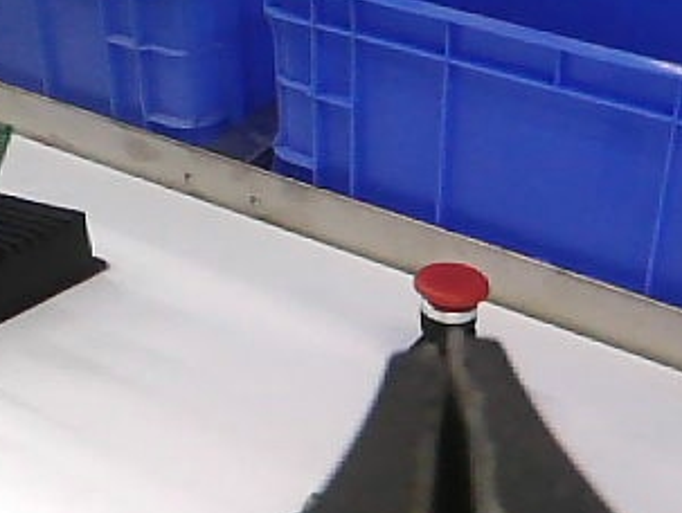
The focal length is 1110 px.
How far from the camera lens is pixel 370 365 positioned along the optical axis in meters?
0.62

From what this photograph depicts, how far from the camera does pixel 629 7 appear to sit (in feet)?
2.84

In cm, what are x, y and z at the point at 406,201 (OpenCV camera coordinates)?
(4.2, -3.5, 70.7)

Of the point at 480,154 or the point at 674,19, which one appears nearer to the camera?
the point at 480,154

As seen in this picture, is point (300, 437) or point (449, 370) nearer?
point (449, 370)

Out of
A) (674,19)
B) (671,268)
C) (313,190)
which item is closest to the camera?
(671,268)

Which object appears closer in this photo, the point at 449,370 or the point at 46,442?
the point at 449,370

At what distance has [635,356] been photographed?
644mm

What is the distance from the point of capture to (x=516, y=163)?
2.110 feet

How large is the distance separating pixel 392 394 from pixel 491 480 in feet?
0.06

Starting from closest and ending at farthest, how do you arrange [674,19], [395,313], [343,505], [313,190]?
1. [343,505]
2. [395,313]
3. [313,190]
4. [674,19]

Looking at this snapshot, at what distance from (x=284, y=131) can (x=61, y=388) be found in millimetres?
235

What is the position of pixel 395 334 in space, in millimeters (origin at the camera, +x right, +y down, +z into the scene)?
(31, 44, 648)

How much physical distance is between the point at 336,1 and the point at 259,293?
18.1cm

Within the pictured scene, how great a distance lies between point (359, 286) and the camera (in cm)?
69.4

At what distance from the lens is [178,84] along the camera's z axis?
30.05 inches

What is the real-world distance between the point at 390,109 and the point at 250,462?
23.7 centimetres

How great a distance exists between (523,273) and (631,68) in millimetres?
154

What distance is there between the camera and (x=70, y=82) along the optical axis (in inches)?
32.31

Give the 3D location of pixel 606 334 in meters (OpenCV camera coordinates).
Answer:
(0.156, 0.046, 0.653)

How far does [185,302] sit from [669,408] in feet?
0.92

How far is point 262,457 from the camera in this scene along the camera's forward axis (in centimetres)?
54.7

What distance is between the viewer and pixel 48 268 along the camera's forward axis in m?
0.66
